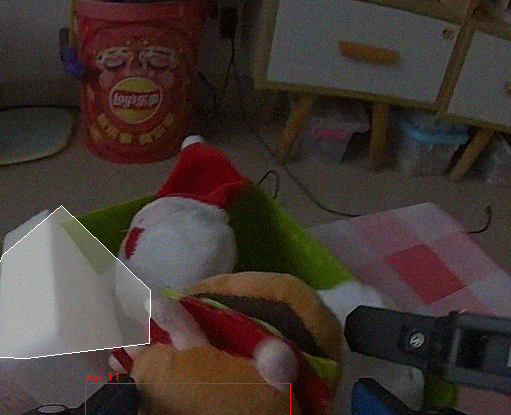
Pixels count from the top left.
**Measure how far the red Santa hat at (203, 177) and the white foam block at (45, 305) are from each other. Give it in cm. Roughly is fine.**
The estimated distance from the white foam block at (45, 305) to the red Santa hat at (203, 177) is 14 cm.

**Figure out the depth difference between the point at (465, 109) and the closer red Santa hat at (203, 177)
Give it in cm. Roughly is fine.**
With the red Santa hat at (203, 177) set to zero depth, the point at (465, 109) sits at 67 cm.

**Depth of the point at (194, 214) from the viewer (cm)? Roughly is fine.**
Along the camera's viewing axis, the point at (194, 214) is 24 cm out.

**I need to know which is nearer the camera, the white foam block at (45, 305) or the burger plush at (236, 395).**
Weighing the white foam block at (45, 305) against the burger plush at (236, 395) for camera distance, the nearer is the burger plush.

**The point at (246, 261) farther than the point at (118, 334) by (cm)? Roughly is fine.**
The point at (246, 261) sits deeper in the scene than the point at (118, 334), by 11 cm.

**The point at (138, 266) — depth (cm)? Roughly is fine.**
Measured from the camera, the point at (138, 266) is 22 cm away.

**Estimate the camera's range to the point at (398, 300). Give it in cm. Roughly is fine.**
The distance between the lens and the point at (398, 300) is 34 cm.

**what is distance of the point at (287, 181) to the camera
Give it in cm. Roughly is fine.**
Along the camera's viewing axis, the point at (287, 181) is 98 cm out.

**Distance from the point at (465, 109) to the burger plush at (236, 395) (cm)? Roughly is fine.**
Taking depth into account, the burger plush at (236, 395) and the point at (465, 109) are 98 cm apart.

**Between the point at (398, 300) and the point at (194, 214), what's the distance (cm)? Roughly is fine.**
distance from the point at (398, 300) to the point at (194, 214) is roughly 18 cm

